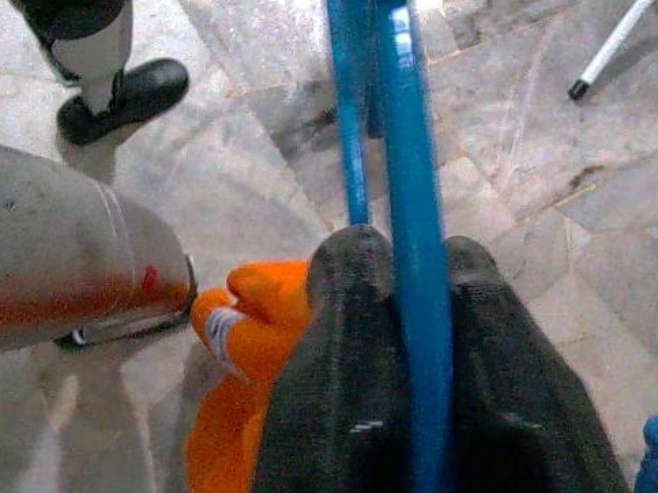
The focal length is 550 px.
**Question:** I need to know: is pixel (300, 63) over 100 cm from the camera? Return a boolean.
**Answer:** false

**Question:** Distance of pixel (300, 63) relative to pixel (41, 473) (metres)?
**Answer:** 0.664 m

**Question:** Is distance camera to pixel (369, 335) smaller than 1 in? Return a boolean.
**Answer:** false

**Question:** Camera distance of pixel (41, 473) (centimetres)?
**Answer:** 73.4 cm

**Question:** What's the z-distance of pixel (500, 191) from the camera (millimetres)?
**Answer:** 897 mm

